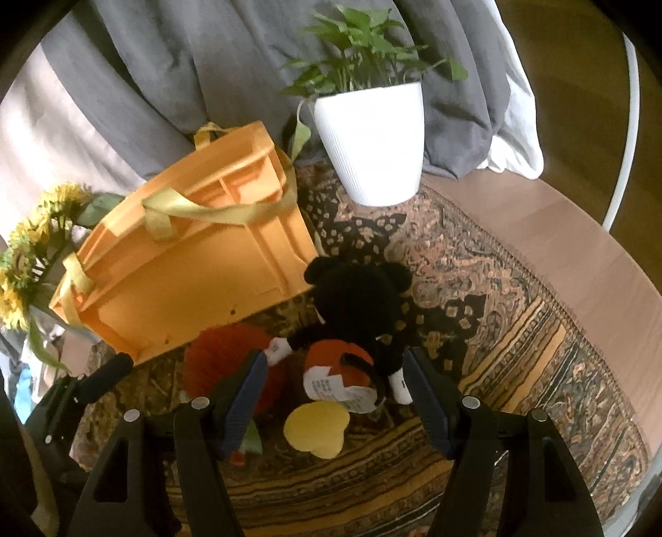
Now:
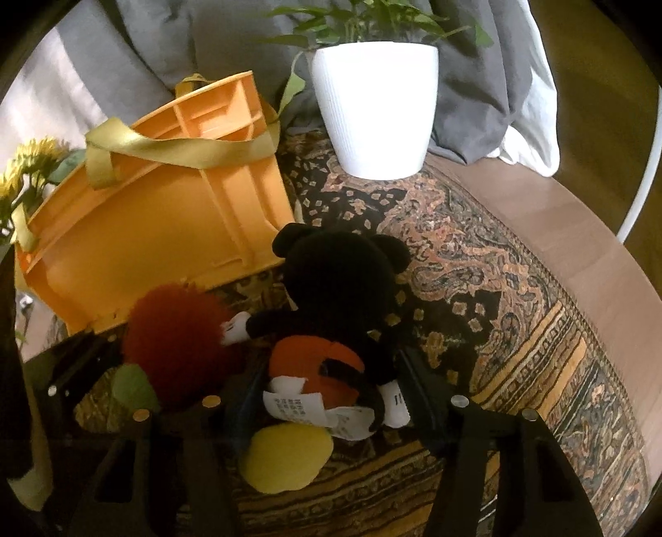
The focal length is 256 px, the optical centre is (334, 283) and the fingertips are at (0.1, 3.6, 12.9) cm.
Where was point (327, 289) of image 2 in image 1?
[349, 309]
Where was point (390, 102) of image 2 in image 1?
[384, 141]
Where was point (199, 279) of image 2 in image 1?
[245, 307]
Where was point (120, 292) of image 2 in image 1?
[173, 322]
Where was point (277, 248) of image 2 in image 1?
[308, 278]
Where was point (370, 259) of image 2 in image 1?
[382, 289]
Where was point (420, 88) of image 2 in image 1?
[408, 124]
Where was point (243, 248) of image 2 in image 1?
[280, 279]
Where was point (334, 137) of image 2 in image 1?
[340, 174]
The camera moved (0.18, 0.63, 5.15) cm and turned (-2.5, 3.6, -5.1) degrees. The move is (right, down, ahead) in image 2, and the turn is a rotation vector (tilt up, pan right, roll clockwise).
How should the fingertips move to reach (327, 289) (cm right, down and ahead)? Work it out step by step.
Match in image 1: (349, 309)
Lens distortion: small
Corrected for the turn = (349, 309) rotated by (2.5, -3.6, 5.1) degrees = (331, 298)
Disparity in y = 298 - 289 = 9 px, too small to triangulate
Depth ≈ 12.2 cm
Right of the camera = (x - centre x) · depth / focal length = (327 - 334) · 12.2 / 256 = -0.3 cm
Down from the camera = (y - centre y) · depth / focal length = (289 - 283) · 12.2 / 256 = 0.3 cm
From the fingertips = (right, down, depth) - fingertips = (-0.3, 0.3, 12.2) - (0.1, 3.6, 12.9) = (-0.4, -3.3, -0.7) cm
Would closing now pinch that exact spot? no
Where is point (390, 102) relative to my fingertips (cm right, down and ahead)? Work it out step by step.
Match in image 1: (384, 141)
Lens distortion: too large to triangulate
Depth ≈ 18.8 cm
Right of the camera ≈ 5.1 cm
Down from the camera ≈ -16.7 cm
From the fingertips = (right, down, depth) - fingertips = (5.1, -16.7, 18.8) - (0.1, 3.6, 12.9) = (5.0, -20.3, 5.9) cm
Would closing now pinch that exact spot? no
